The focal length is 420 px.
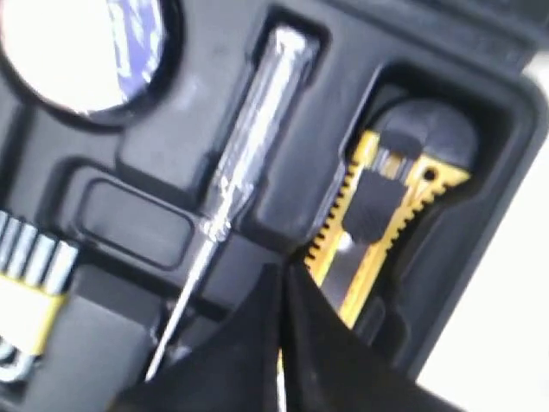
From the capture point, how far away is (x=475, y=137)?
0.139 metres

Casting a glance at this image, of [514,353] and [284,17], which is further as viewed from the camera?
[514,353]

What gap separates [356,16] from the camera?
0.415 ft

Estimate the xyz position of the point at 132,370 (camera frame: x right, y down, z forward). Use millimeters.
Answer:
(-49, 57, 152)

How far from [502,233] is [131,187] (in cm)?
13.7

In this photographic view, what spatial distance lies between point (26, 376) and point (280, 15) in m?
0.151

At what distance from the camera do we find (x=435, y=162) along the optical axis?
0.458ft

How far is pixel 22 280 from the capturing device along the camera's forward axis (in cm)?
15.2

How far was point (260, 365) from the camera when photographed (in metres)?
0.068

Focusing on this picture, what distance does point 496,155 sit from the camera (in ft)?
0.435

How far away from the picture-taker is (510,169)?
131 mm

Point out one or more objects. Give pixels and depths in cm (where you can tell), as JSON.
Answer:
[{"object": "yellow-black utility knife", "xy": [392, 211], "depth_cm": 14.3}, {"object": "black tape roll", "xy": [76, 51], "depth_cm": 13.0}, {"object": "clear-handled screwdriver", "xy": [248, 145]}]

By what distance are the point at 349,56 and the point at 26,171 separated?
0.116 metres

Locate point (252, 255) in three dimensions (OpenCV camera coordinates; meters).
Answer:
(-0.008, 0.018, 0.155)

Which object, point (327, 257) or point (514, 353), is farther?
point (514, 353)

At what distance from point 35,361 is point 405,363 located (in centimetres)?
12.9

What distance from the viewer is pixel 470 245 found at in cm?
13.7

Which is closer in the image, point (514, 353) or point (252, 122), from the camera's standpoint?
point (252, 122)
